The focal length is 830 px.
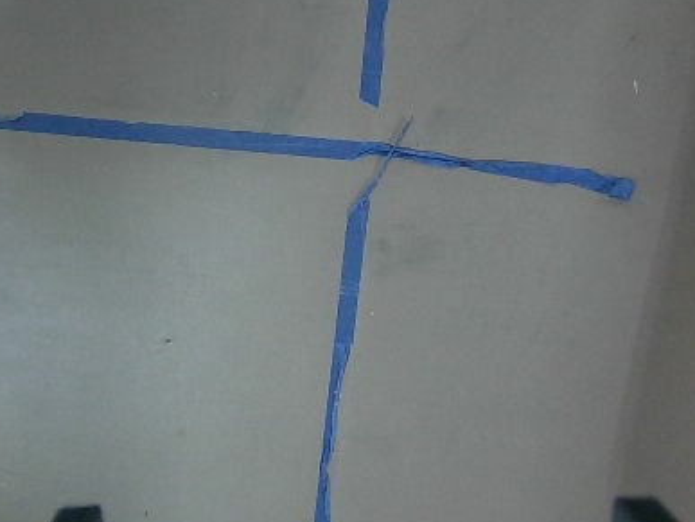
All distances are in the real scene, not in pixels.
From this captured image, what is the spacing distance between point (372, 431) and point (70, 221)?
192 millimetres

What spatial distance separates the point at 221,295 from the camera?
42.9 centimetres

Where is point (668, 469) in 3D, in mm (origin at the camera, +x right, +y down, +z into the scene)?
(169, 110, 458)

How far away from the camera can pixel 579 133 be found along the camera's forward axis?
0.417 m

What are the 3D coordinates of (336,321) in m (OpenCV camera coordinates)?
(-0.006, 0.031, 0.434)

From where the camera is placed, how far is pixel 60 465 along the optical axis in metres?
0.447

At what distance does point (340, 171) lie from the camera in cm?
41.7

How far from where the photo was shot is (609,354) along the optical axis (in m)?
0.443

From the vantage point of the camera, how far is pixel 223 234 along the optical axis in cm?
42.2

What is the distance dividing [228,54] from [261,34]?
19 mm

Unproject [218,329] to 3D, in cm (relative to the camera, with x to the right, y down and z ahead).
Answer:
(-6.7, 3.6, 43.3)

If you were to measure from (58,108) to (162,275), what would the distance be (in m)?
0.099

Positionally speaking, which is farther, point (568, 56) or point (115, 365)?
point (115, 365)

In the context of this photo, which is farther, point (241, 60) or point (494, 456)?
point (494, 456)

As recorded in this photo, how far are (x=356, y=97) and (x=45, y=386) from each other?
223mm

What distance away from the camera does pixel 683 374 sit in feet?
1.464

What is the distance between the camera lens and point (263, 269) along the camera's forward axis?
427mm

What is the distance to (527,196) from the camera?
42.3 cm

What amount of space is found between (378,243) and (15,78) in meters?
0.199

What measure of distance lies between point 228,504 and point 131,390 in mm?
82
